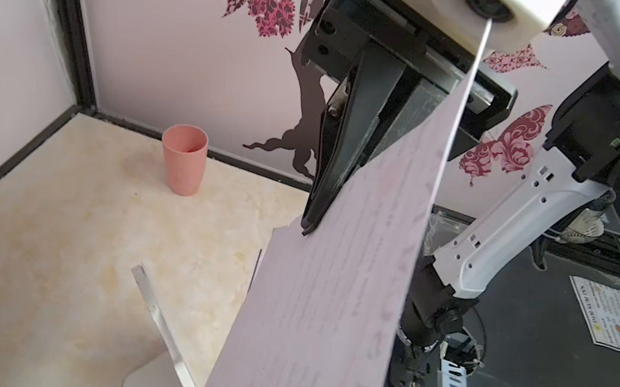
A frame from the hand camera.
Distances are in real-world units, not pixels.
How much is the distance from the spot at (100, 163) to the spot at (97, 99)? Roughly 22.8 centimeters in a straight line.
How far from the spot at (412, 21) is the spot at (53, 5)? ~82.3 centimeters
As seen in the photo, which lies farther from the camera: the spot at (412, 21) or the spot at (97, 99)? The spot at (97, 99) is deeper.
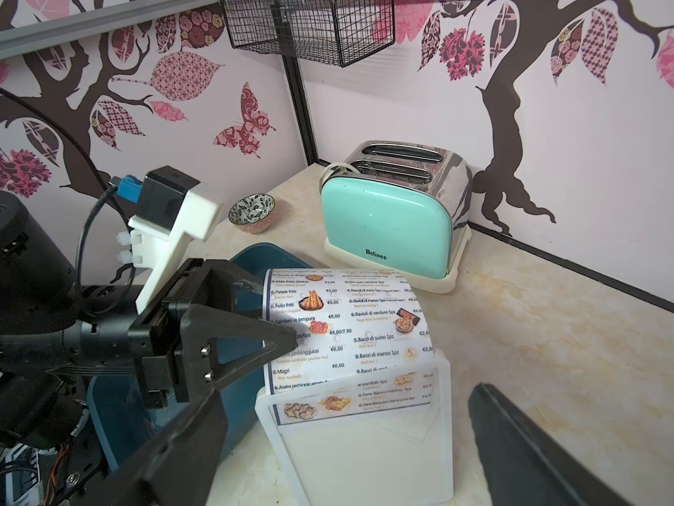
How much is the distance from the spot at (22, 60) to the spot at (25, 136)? Roughly 12.3 centimeters in a straight line.
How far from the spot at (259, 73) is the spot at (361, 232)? ~55.8 centimeters
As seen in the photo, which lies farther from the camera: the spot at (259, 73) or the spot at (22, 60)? The spot at (259, 73) is deeper.
